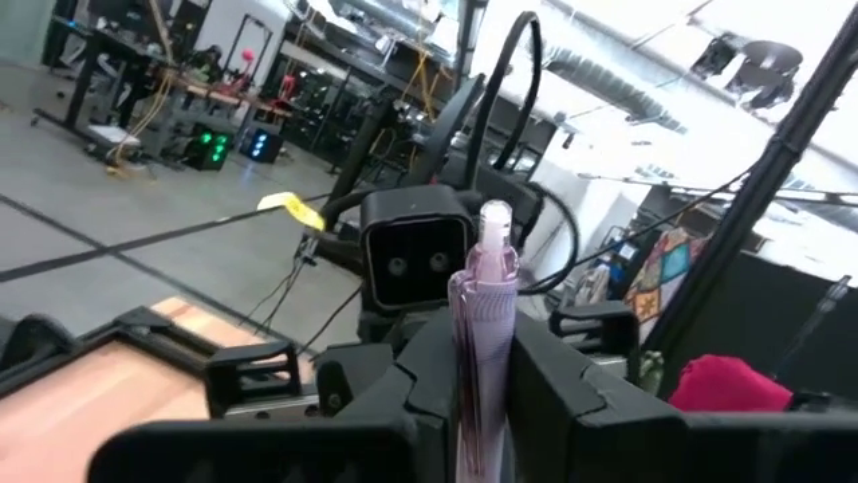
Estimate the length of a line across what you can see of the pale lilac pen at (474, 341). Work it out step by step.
Actual size ~ 1.1 cm
Endpoints: (454, 340), (511, 343)
Size in the image = sqrt((511 - 454)**2 + (343 - 340)**2) = 57 px
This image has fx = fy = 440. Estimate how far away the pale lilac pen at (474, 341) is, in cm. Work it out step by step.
Distance from the camera = focal length * actual size / size in the image = 440 * 1.1 / 57 = 8.5 cm
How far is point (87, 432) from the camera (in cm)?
48.3
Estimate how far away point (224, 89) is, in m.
4.80
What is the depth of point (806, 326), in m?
2.52
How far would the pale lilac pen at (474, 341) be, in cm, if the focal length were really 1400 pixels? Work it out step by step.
Distance from the camera = focal length * actual size / size in the image = 1400 * 1.1 / 57 = 27.0 cm
